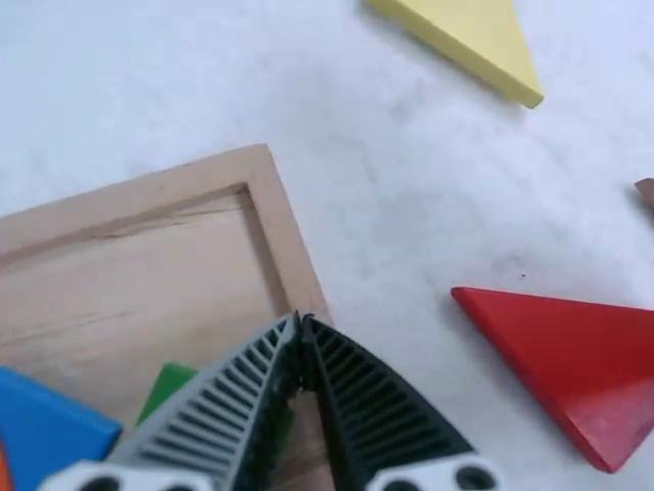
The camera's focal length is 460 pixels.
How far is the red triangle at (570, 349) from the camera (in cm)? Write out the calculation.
Real size ≈ 3.8 cm
Edge pixels: (527, 386), (621, 307)
Size in the image = √((621 − 527)² + (386 − 307)²) = 123 px
Distance from the camera = focal length × real size / size in the image = 460 × 3.8 / 123 = 14.2 cm
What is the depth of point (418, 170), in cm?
14.9
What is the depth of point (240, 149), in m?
0.139
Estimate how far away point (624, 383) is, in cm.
13.5
